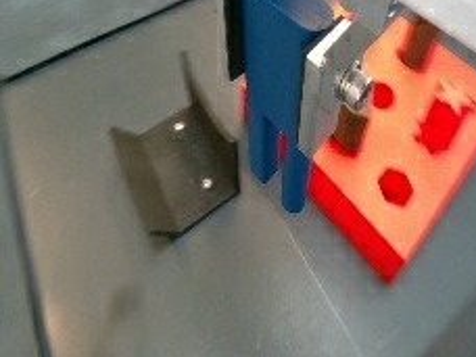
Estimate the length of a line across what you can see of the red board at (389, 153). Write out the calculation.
Actual size ≈ 23.4 cm
Opposite edges: (341, 228), (455, 55)
Apparent size = √((455 − 341)² + (228 − 55)²) = 207 px
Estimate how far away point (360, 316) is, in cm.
32.1
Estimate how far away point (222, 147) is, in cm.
35.8
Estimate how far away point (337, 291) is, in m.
0.33
